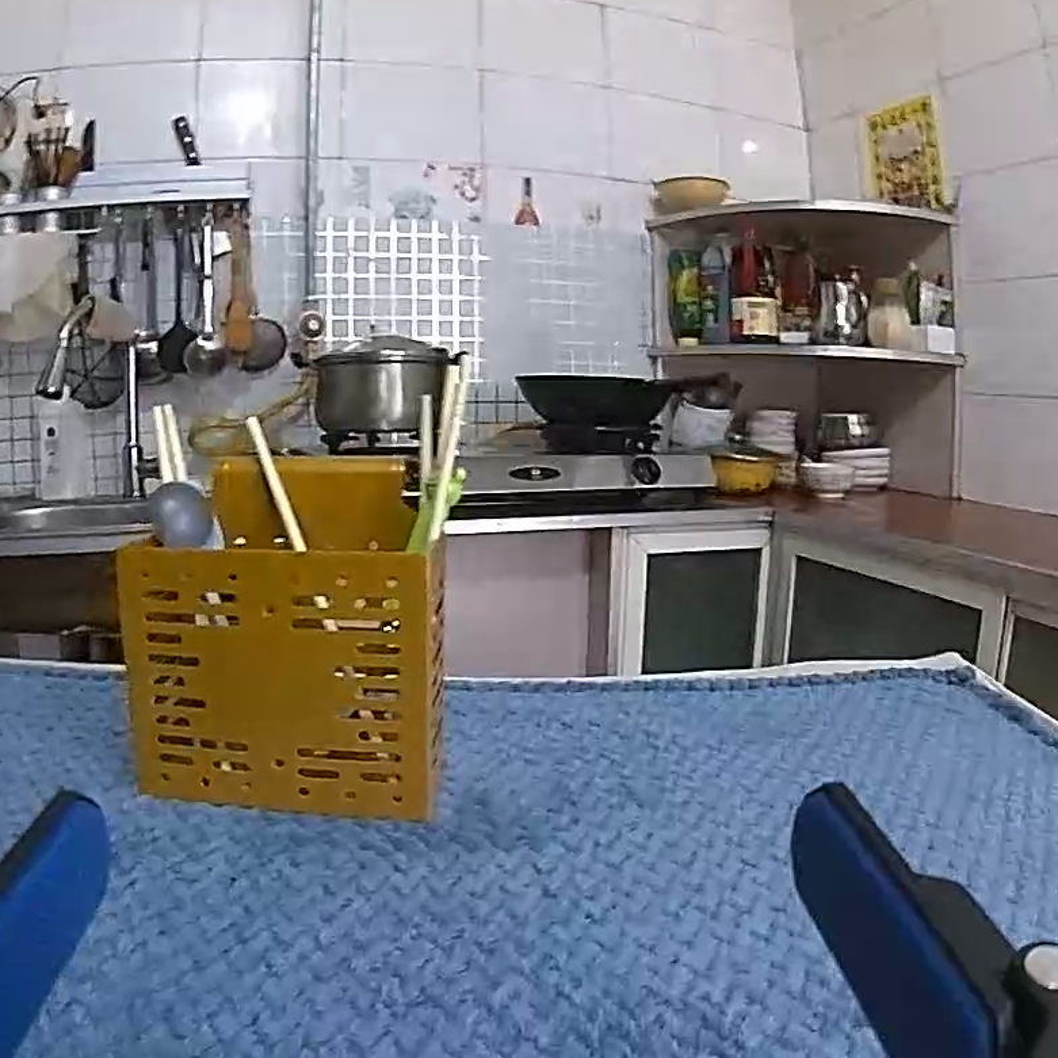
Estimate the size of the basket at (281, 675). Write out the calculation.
True size ~ 18.2 cm
Edge pixels: (280, 459), (280, 809)
Size in pixels = 809 - 459 = 350 px
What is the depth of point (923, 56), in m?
1.500
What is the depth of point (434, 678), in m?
0.382
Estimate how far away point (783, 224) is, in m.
1.717
